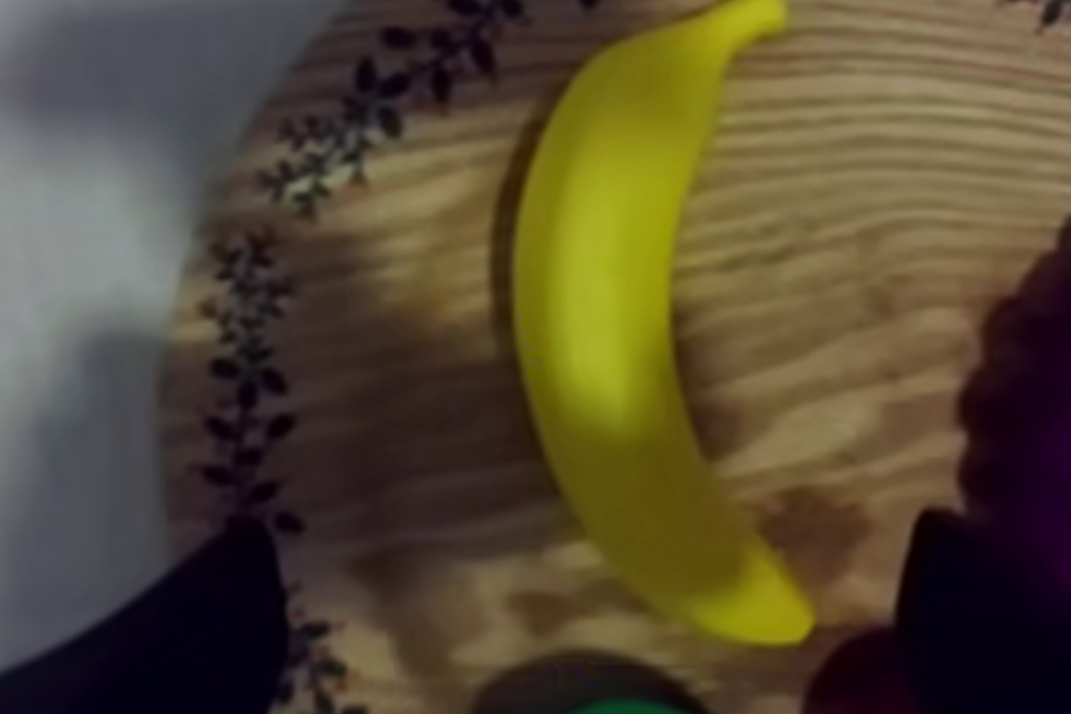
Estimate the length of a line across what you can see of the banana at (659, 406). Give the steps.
Actual size ≈ 13.3 cm
Edge pixels: (644, 32), (668, 620)
Size in the image = √((668 - 644)² + (620 - 32)²) = 588 px
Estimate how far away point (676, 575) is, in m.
0.21
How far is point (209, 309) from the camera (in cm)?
20.8
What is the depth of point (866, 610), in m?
0.25
